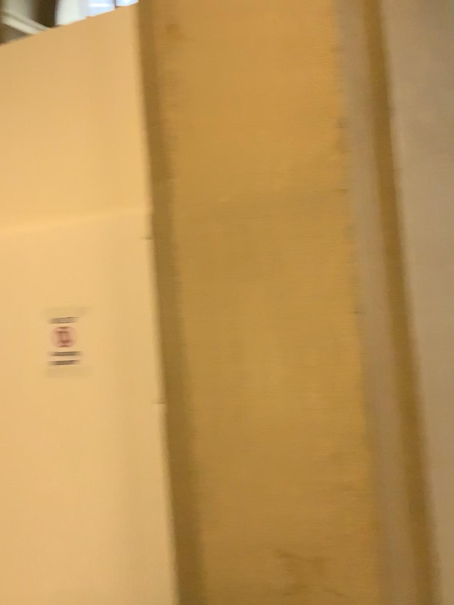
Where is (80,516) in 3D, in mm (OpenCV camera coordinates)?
(-734, 1071, 3113)

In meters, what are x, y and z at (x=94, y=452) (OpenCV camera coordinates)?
(-0.65, 0.74, 3.07)

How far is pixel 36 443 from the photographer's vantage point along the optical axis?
127 inches

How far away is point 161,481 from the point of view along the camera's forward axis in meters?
2.90

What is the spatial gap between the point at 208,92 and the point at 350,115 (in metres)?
0.42

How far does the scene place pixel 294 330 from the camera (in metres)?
1.67

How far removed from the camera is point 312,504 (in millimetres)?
1659

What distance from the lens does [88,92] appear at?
312cm

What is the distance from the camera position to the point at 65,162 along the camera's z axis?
10.4 ft

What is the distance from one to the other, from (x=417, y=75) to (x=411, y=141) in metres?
0.24

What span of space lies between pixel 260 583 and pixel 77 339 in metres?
1.72

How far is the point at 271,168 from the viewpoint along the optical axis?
1689 millimetres

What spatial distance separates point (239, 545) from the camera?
1.76 meters

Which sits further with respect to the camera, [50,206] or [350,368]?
[50,206]

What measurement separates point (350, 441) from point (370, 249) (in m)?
0.51

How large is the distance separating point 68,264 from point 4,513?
1.39 metres

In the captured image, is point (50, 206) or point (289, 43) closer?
point (289, 43)

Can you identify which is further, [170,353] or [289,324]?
[170,353]

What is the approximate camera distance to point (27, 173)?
3.28m

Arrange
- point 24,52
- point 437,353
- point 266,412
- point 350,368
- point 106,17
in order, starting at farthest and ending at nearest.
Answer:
point 24,52
point 106,17
point 437,353
point 266,412
point 350,368

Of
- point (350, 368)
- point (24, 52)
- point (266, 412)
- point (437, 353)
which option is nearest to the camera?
point (350, 368)

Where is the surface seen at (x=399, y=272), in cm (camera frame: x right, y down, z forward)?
(48, -8, 172)

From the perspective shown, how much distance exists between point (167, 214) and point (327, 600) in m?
1.18
